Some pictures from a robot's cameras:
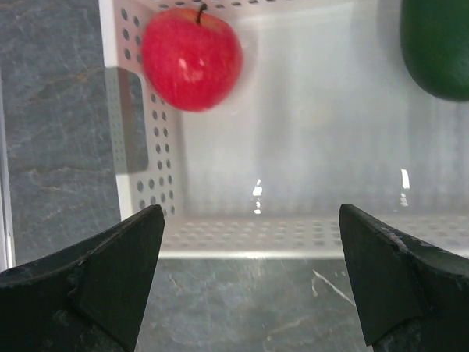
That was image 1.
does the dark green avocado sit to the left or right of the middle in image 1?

right

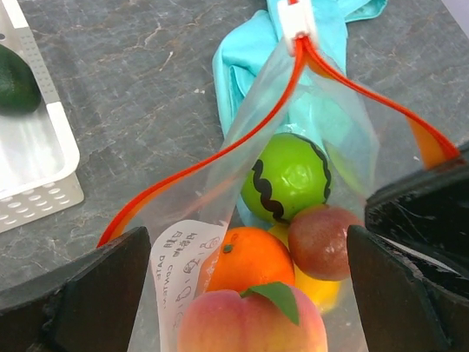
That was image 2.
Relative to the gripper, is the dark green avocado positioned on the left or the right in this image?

left

